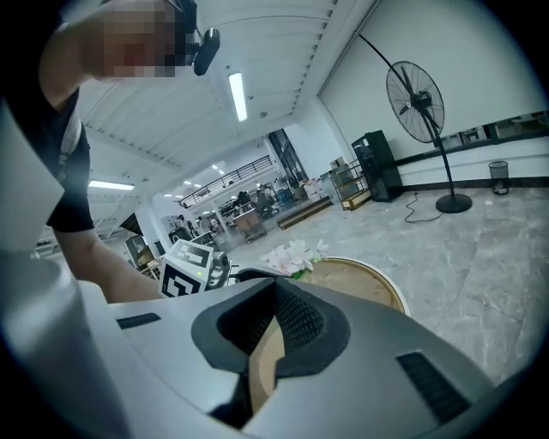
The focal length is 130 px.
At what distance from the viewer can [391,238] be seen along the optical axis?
0.979m

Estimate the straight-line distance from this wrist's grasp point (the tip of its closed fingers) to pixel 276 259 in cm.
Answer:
25.3

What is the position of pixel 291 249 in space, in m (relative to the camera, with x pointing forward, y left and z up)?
(0.363, -0.046, -0.096)

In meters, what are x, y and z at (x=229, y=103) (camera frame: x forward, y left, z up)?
(2.060, 0.933, 2.308)

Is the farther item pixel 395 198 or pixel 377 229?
pixel 395 198

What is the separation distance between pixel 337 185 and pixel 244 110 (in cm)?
240.7

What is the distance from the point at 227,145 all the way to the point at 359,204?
3737 mm

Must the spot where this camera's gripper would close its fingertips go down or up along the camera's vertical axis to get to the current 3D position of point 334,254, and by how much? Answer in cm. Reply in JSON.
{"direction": "down", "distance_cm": 35.4}

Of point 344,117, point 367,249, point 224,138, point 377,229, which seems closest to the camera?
point 367,249

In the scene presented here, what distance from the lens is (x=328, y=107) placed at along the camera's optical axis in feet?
7.886

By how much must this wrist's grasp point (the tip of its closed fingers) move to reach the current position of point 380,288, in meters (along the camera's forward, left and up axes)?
(0.172, -0.304, -0.151)

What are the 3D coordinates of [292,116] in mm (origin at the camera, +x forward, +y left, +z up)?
(3517, -535, 3206)

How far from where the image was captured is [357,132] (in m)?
2.148

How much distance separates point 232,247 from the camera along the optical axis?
383.5cm

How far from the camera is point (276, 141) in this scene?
211.50 inches

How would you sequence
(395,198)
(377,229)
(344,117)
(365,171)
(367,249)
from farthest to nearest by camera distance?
(344,117) → (365,171) → (395,198) → (377,229) → (367,249)

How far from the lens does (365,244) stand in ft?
3.737

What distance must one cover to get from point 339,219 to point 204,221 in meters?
4.060

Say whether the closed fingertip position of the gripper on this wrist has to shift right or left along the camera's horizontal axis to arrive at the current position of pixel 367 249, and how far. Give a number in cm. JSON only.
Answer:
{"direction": "right", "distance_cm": 87.9}

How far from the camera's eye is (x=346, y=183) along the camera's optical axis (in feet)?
7.791

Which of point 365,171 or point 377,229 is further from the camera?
point 365,171

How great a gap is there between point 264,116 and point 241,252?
128.99 inches

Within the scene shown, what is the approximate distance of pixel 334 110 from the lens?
2.302 meters

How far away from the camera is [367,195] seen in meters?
2.157

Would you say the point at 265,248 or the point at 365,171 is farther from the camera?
the point at 265,248

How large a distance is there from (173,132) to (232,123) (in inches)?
54.79

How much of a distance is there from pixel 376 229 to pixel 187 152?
431.2 centimetres
